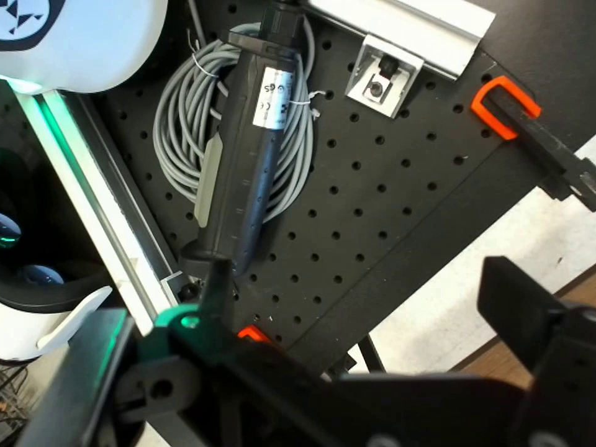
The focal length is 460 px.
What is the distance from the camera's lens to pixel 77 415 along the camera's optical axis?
0.08 meters

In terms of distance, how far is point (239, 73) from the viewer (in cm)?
29.7

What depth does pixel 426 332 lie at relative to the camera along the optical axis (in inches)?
47.56

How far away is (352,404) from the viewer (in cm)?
7.7

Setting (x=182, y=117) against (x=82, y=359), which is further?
(x=182, y=117)

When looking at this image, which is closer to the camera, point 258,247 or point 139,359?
point 139,359

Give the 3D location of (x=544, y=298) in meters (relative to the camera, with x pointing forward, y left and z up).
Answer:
(0.130, -0.069, -0.021)

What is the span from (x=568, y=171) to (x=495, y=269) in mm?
169

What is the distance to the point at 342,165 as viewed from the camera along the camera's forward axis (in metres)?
0.35

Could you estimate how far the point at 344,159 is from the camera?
34.7 cm

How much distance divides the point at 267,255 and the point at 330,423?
0.31 meters

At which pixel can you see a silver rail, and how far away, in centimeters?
(95, 205), 37.5 centimeters

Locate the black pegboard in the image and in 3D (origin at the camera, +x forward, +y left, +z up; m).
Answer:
(356, 248), at (0.361, -0.046, -0.020)

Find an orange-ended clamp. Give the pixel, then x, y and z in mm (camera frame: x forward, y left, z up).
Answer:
(555, 149), at (284, -157, 45)

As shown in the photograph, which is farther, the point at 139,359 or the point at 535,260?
the point at 535,260

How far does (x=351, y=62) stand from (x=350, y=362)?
293mm

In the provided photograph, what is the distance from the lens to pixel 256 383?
0.277 feet

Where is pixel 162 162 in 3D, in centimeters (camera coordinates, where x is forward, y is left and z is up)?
(36.7, 11.1, 5.0)

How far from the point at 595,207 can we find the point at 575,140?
5.5 cm

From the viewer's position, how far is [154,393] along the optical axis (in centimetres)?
11.1
